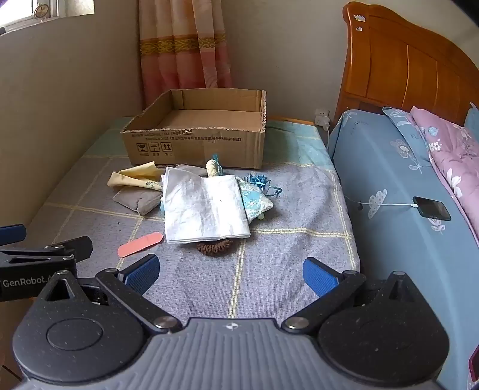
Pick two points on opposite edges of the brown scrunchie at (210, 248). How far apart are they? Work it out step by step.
Real size ~ 4.2 cm
Edges: (198, 250), (232, 245)
Size in pixels = sqrt((232 - 198)**2 + (250 - 245)**2) = 34 px
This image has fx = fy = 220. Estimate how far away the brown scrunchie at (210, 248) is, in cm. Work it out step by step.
Distance = focal length * real size / size in pixels = 220 * 4.2 / 34 = 27.2 cm
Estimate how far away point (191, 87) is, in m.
0.75
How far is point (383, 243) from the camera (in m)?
0.59
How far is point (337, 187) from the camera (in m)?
0.36
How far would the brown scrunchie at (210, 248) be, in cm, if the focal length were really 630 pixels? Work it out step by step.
Distance = focal length * real size / size in pixels = 630 * 4.2 / 34 = 77.8 cm
